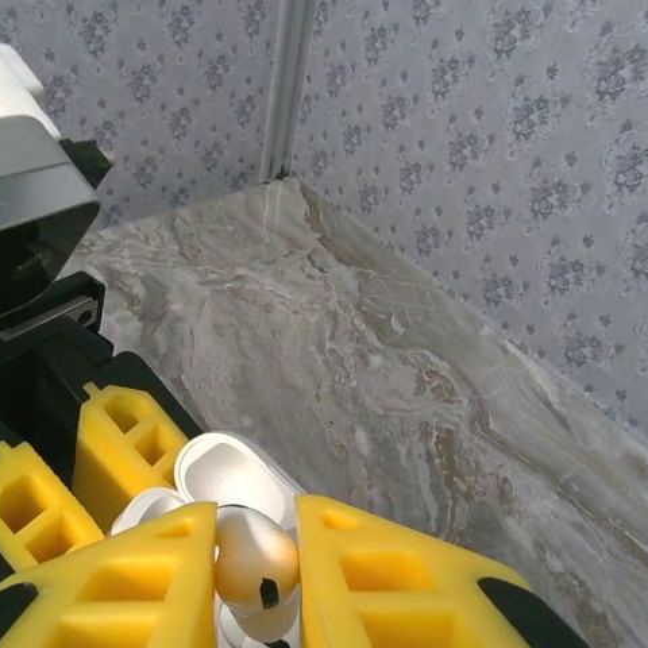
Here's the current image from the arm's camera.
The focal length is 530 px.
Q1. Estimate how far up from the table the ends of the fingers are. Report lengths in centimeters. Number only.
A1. 34.0

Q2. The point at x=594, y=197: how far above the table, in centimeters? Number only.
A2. 18.6

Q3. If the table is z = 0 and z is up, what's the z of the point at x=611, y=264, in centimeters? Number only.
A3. 13.5

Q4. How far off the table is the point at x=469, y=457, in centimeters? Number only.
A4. 0.0

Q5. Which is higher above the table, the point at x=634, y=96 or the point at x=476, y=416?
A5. point at x=634, y=96

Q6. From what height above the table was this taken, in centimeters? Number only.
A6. 43.0

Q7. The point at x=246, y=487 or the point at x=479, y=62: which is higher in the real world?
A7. point at x=246, y=487

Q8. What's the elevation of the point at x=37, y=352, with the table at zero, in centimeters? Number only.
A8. 31.8

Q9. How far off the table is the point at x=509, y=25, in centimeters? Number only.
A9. 29.8

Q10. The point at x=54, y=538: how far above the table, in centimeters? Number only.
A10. 30.8

